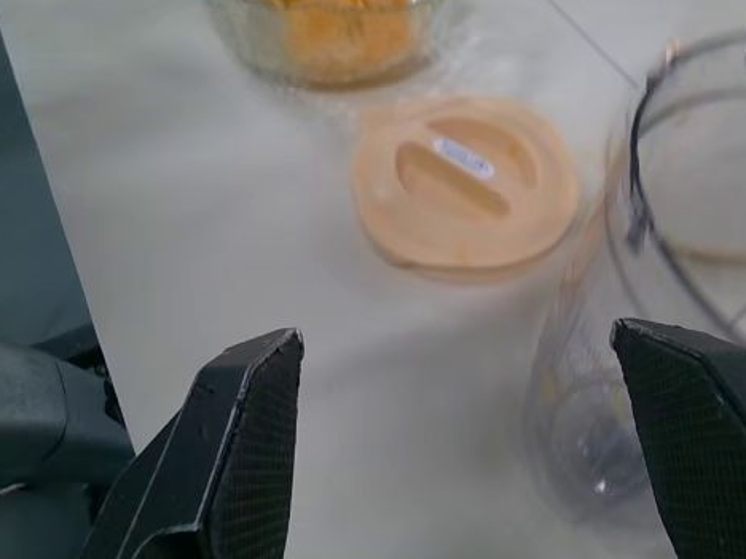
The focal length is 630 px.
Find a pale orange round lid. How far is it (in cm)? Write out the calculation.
Position in the image: (464, 180)
Edges: (353, 183), (577, 183)
Size in the image = 577 - 353 = 224 px
Actual size: about 12.4 cm
Depth = focal length * actual size / size in the image = 630 * 12.4 / 224 = 34.9 cm
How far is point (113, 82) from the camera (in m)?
0.388
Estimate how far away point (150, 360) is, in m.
0.301
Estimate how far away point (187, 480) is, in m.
0.062
